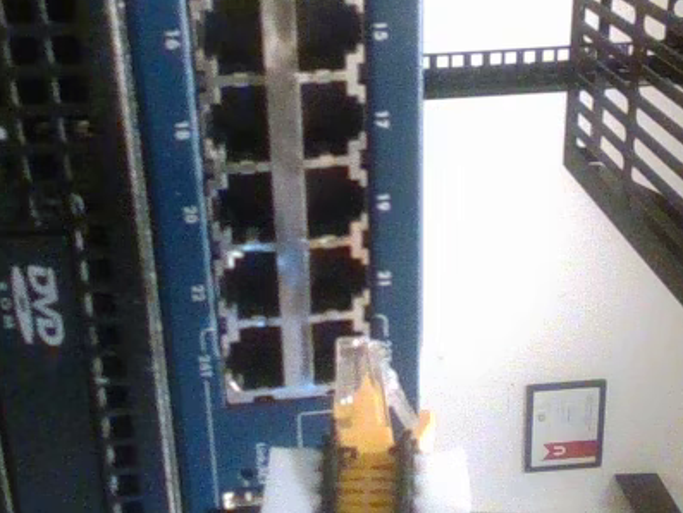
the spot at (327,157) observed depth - 0.6 ft
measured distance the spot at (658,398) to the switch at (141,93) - 13.7 ft
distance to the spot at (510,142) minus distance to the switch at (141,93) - 10.7 ft
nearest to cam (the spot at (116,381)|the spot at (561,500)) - the spot at (116,381)
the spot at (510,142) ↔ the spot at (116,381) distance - 11.0 ft
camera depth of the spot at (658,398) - 13.4 ft
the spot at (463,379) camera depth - 13.2 ft
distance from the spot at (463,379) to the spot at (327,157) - 12.8 ft
